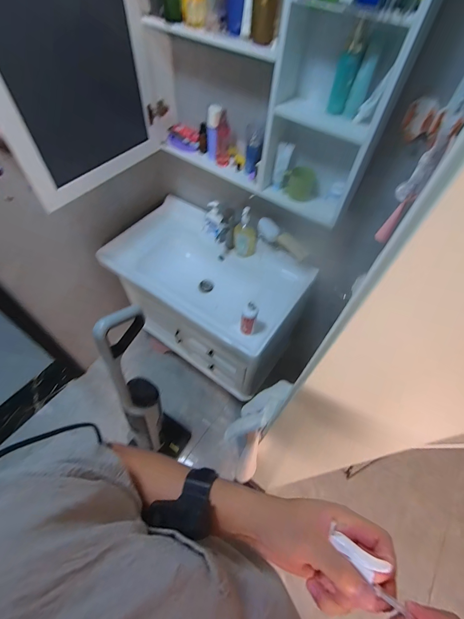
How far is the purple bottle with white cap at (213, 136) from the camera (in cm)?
96.9
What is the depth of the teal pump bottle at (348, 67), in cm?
66.4
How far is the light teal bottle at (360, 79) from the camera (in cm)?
66.8
